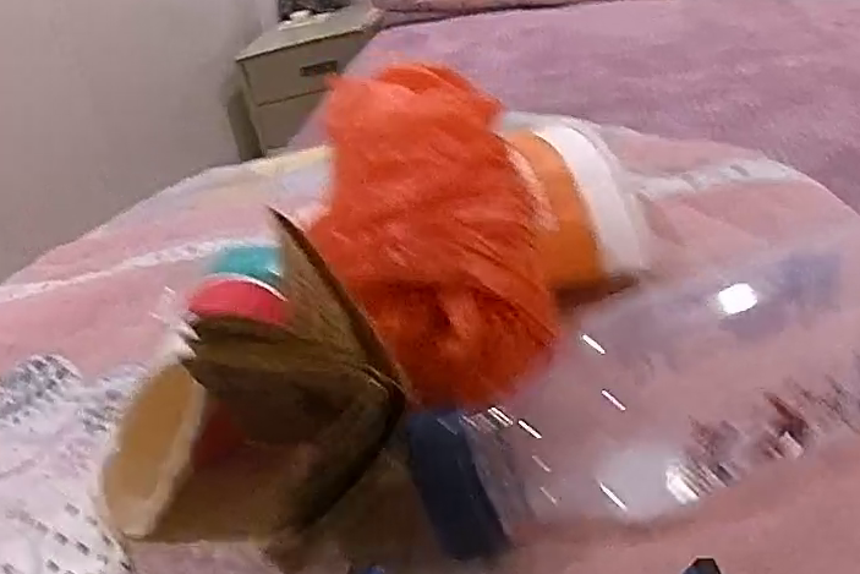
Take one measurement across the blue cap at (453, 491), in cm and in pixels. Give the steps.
Actual size ≈ 4.0 cm
Endpoints: (423, 411), (479, 558)
Size in pixels = √((479 - 423)² + (558 - 411)²) = 157 px
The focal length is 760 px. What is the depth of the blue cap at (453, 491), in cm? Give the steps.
Distance = focal length · actual size / size in pixels = 760 · 4.0 / 157 = 19.4 cm
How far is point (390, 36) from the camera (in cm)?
134.8
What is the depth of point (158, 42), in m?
1.616
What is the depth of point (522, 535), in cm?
20.9
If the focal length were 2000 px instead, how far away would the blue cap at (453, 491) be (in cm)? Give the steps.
Distance = focal length · actual size / size in pixels = 2000 · 4.0 / 157 = 51.0 cm
